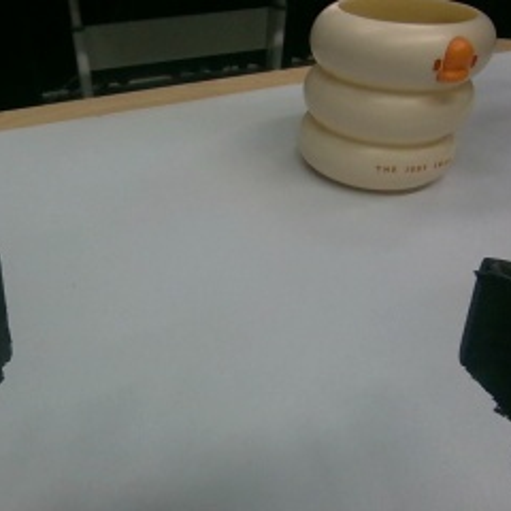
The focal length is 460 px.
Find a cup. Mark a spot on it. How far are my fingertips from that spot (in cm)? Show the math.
Where the fingertips would meet: pixel (233, 282), depth ≈ 11.2 cm
Cup: pixel (403, 50), depth ≈ 23.9 cm
Ahead = object depth − fingertip depth = 23.9 − 11.2 = 12.7 cm
Right of the fingertips ≈ 10.1 cm
Down from the fingertips ≈ -11.4 cm
Total distance = √(ahead² + right² + down²) = √(12.7² + 10.1² + (-11.4)²) = 19.8 cm
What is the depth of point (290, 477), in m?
0.16
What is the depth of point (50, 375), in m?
0.19
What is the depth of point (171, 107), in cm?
40.7
